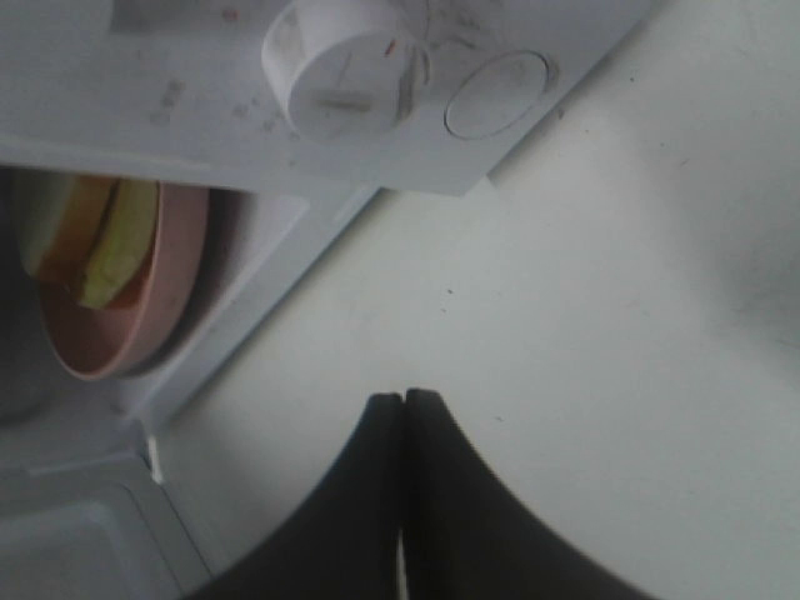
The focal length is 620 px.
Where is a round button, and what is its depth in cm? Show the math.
Location: (495, 96)
Edge pixels: (453, 133), (541, 57)
Size in pixels = √((541 - 453)² + (133 - 57)²) = 116 px
Actual size ≈ 3.5 cm
Distance = focal length × actual size / size in pixels = 620 × 3.5 / 116 = 18.7 cm
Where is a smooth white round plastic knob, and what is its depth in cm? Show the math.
Location: (345, 61)
Edge pixels: (265, 71), (429, 71)
Size in pixels = 429 - 265 = 164 px
Actual size ≈ 3.8 cm
Distance = focal length × actual size / size in pixels = 620 × 3.8 / 164 = 14.4 cm
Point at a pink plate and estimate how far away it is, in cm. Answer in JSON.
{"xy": [98, 344], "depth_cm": 37.3}
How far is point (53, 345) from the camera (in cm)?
37.9
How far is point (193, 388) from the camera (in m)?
0.39
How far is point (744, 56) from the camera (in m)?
0.19
